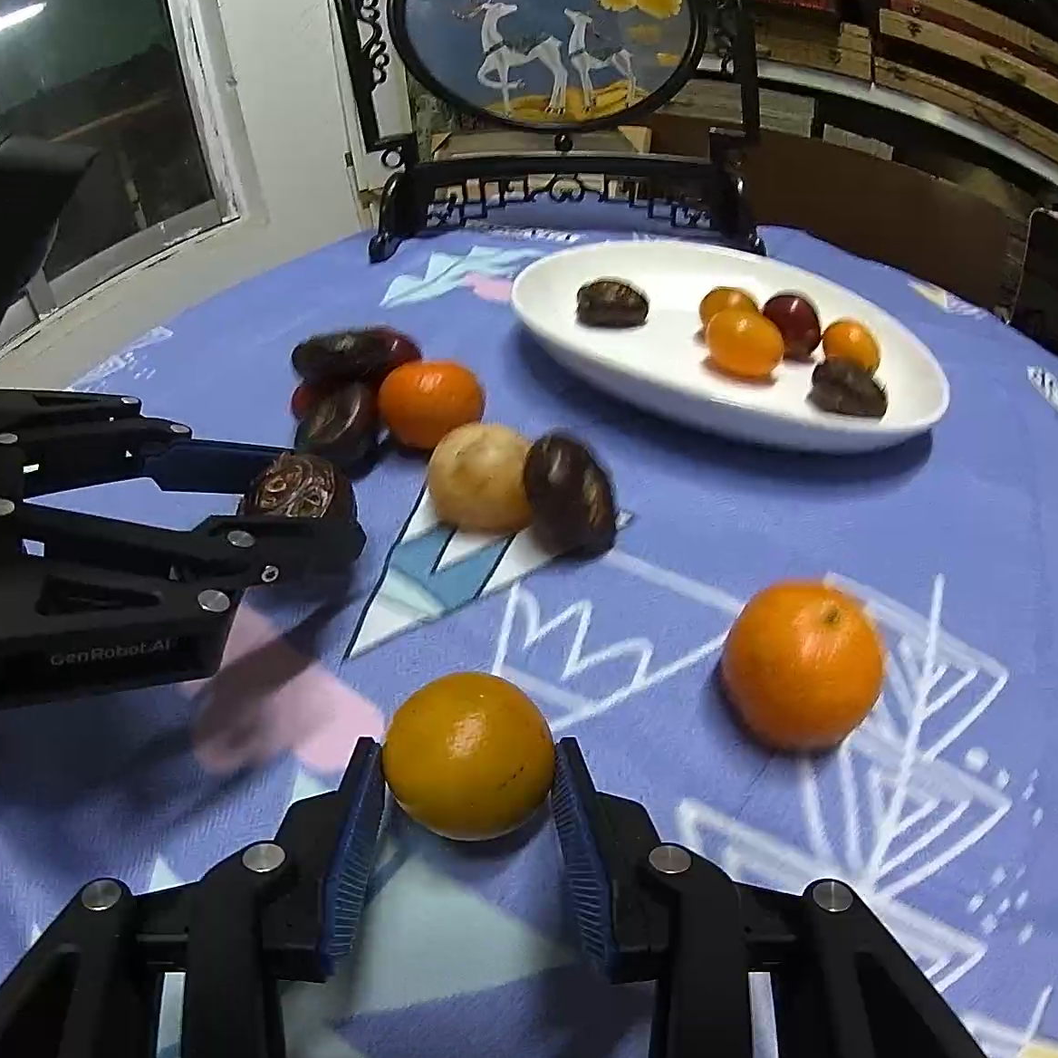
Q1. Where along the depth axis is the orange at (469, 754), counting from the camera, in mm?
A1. approx. 103 millimeters

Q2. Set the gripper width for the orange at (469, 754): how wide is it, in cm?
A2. approx. 3 centimeters

